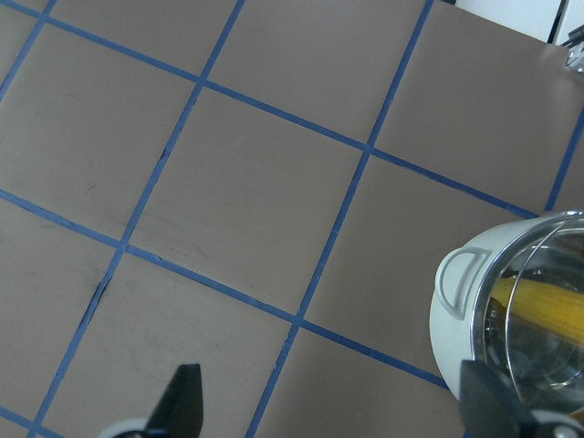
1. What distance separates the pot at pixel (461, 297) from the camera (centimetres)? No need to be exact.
42 centimetres
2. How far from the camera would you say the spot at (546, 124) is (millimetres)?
559 millimetres
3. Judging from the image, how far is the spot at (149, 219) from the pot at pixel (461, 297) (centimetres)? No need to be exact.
38 centimetres
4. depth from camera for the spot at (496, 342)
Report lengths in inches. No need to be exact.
19 inches
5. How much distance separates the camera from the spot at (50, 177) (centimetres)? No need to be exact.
55 centimetres
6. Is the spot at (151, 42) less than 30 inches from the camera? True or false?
true
